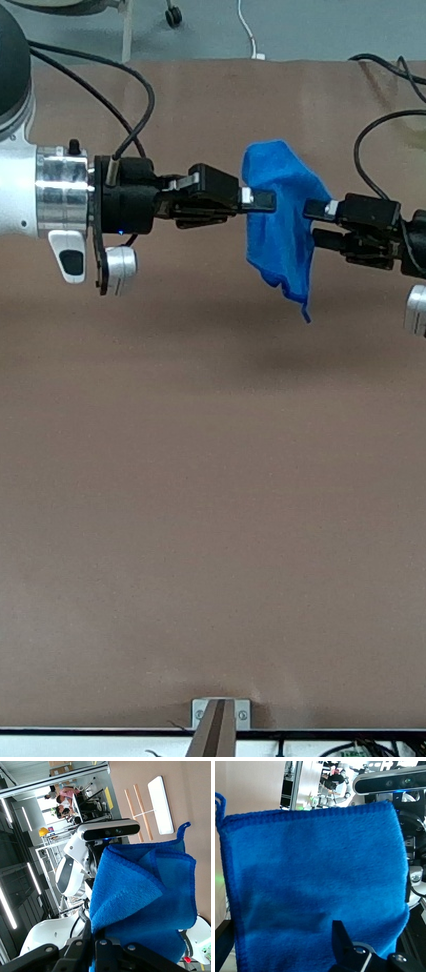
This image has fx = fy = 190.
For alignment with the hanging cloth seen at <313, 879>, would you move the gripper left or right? Right
